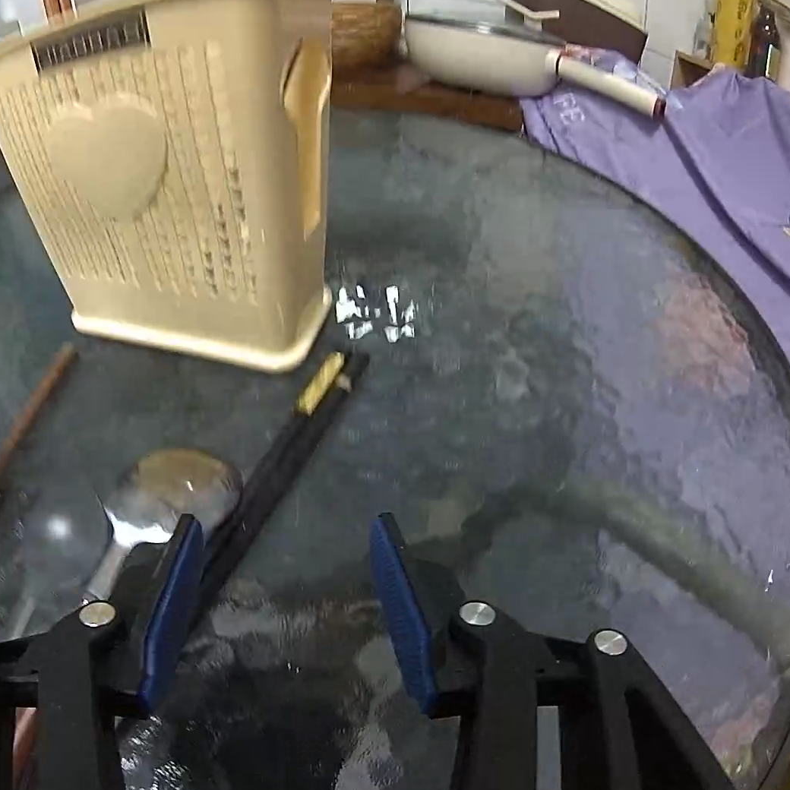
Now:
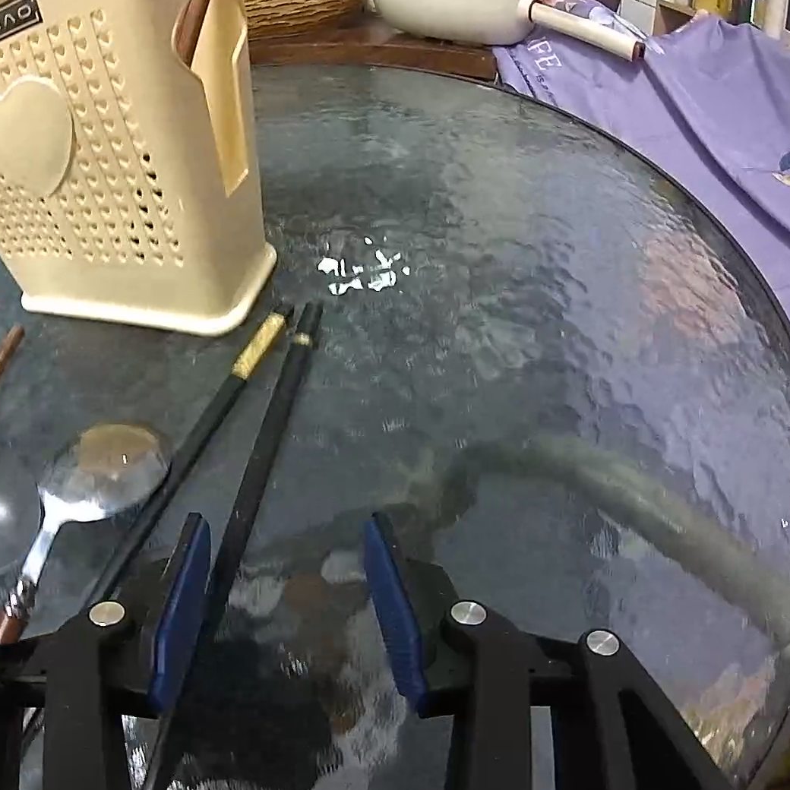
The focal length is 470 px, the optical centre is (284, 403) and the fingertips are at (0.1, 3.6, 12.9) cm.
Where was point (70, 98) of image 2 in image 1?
[167, 124]
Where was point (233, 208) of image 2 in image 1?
[307, 250]
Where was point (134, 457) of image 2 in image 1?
[200, 484]
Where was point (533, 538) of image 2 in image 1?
[556, 575]
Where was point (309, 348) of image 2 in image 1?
[353, 387]
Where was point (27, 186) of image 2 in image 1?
[103, 206]
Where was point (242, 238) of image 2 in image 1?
[307, 279]
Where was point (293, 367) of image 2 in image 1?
[342, 405]
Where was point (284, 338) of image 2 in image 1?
[340, 378]
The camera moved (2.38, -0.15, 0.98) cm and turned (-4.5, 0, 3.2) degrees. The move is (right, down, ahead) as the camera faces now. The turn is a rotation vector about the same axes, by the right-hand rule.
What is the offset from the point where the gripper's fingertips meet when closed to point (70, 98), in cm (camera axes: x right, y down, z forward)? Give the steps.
Match in image 1: (167, 124)
Lens distortion: too large to triangulate
Depth by eye: about 11.2 cm
Right of the camera: about -6.7 cm
Down from the camera: about -9.5 cm
From the fingertips = (right, down, depth) - fingertips = (-6.7, -9.5, 11.2) - (0.1, 3.6, 12.9) = (-6.8, -13.1, -1.7) cm
Is that point where the fingertips would close? no
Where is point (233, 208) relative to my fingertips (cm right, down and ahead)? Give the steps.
Match in image 1: (307, 250)
Lens distortion: small
With the camera's turn undone = (307, 250) rotated by (4.5, 0, -3.2) degrees = (298, 207)
Disparity in x = 298 - 233 = 65 px
Pixels from centre = 298 - 284 = 14 px
Depth = (focal length * move right - pixels from centre * move ahead) / disparity = (470 * 2.38 - 14 * 0.98) / 65 = (1118.6 - 13.72) / 65 = 1104.88 / 65 = 17.0 cm
Right of the camera: about -2.0 cm
Down from the camera: about -7.6 cm
From the fingertips = (right, down, depth) - fingertips = (-2.0, -7.6, 17.0) - (0.1, 3.6, 12.9) = (-2.1, -11.2, 4.1) cm
Is that point where the fingertips would close? no
